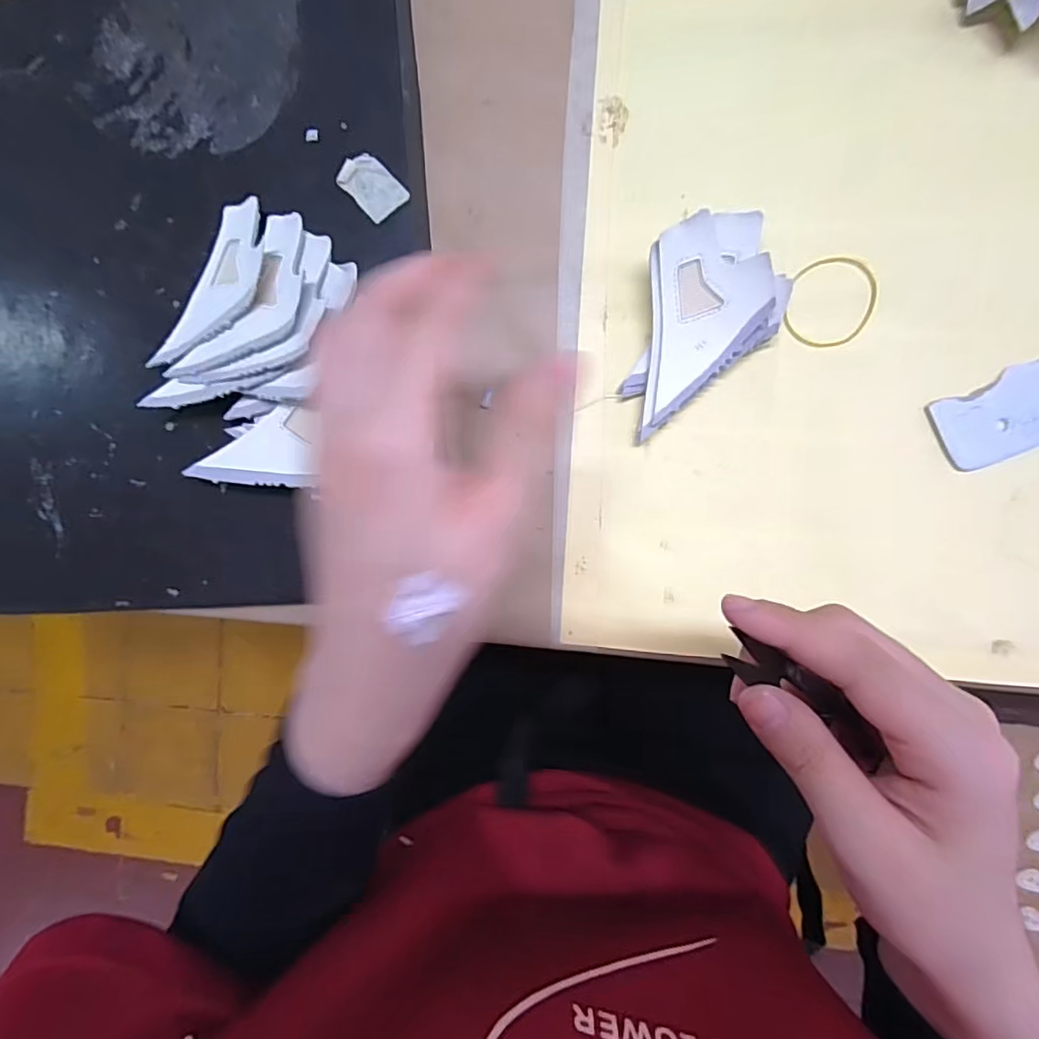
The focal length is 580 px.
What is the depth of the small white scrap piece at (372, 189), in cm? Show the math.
Edges: (345, 159), (395, 212)
Actual size ≈ 3.3 cm
Size in pixels = √((395 − 345)² + (212 − 159)²) = 73 px
Distance = focal length × actual size ÷ size in pixels = 580 × 3.3 ÷ 73 = 26.2 cm
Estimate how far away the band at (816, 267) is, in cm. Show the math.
Edges: (785, 312), (874, 312)
Actual size ≈ 4.1 cm
Size in pixels = 874 − 785 = 89 px
Distance = focal length × actual size ÷ size in pixels = 580 × 4.1 ÷ 89 = 26.7 cm
